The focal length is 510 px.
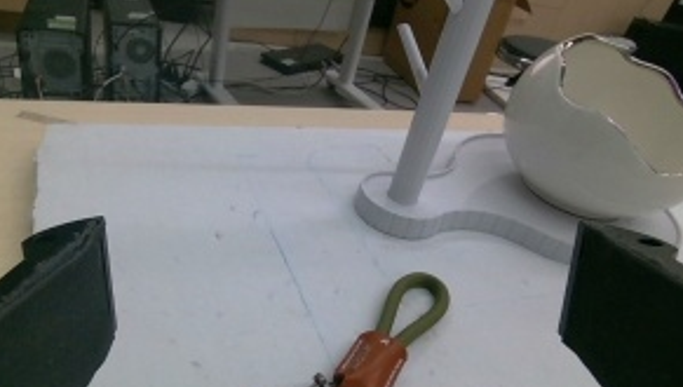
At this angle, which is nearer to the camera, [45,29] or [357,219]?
[357,219]

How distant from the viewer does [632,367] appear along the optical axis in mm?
84

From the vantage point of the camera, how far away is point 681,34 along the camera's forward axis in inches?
99.35

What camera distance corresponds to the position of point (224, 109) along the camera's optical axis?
468mm

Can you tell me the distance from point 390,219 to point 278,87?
1919 mm

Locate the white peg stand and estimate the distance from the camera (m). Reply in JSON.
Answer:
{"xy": [444, 64], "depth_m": 0.289}

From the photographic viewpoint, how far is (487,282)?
309 millimetres

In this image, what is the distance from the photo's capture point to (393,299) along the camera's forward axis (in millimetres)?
268

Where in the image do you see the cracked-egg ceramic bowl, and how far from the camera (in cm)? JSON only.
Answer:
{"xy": [611, 130], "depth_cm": 32.0}

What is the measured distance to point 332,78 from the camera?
90.17 inches

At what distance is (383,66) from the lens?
2744mm

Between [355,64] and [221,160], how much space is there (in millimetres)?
1861

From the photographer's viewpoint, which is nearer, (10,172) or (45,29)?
(10,172)

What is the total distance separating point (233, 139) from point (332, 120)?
5.60 inches

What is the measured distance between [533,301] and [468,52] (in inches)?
5.74

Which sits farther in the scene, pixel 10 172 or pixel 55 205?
pixel 10 172

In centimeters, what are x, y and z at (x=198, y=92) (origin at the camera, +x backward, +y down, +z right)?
(-191.5, -38.5, -54.9)

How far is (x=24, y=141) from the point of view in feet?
1.143

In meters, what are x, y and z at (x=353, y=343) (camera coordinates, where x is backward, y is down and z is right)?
(-0.243, 0.072, 0.005)
